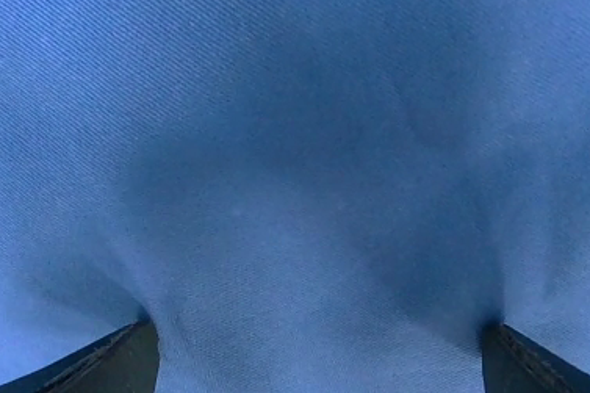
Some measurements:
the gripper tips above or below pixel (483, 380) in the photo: Above.
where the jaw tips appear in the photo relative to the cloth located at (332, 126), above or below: Below.
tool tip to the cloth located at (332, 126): 51 mm.
